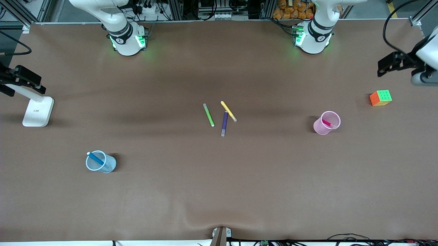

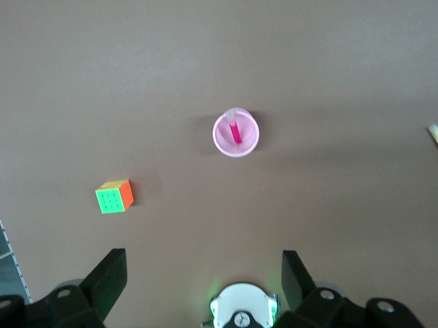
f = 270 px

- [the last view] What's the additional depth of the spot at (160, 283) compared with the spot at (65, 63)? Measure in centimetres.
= 16.4
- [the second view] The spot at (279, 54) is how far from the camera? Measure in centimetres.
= 55.9
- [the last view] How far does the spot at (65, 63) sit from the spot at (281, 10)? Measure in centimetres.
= 48.5
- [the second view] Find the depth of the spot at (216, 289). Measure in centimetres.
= 75.2
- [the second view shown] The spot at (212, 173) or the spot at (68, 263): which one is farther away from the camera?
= spot at (68, 263)
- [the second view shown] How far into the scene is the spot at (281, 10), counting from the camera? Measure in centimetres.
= 53.5
